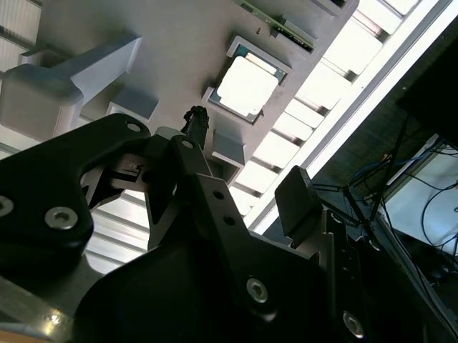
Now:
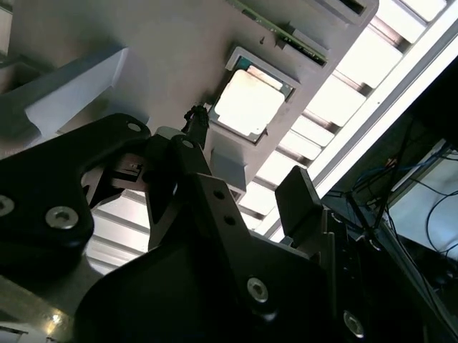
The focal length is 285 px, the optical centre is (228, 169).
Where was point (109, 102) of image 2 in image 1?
[124, 86]
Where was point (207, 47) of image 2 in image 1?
[211, 37]
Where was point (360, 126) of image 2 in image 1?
[346, 109]
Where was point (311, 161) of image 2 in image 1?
[303, 141]
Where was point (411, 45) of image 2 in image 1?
[389, 36]
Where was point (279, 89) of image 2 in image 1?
[273, 74]
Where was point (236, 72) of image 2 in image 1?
[236, 58]
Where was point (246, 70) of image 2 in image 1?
[244, 57]
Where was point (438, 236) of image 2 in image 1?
[433, 231]
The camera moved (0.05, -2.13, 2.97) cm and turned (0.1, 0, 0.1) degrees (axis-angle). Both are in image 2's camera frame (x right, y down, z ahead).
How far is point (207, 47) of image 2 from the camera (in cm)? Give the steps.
Match in image 1: (211, 37)
Lens distortion: small
With the camera's turn undone = (211, 37) rotated by (-0.1, 0, -0.1) degrees = (211, 38)
Shift in y = 38 - 47 = -9 px, too small to triangulate
Depth by eye ≈ 20.7 cm
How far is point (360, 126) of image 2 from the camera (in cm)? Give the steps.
Match in image 1: (346, 109)
Lens distortion: small
With the camera's turn undone = (346, 109) rotated by (-0.1, 0, -0.1) degrees = (346, 109)
Shift in y = 109 - 126 = -17 px
Pixels from centre = 109 - 169 = -60 px
Depth = (focal length × move down - pixels from centre × move ahead) / shift = (285 × (-2.13) - (-60) × 2.97) / (-17) = (-607.05 - (-178.2)) / (-17) = -428.85 / (-17) = 25.2 cm
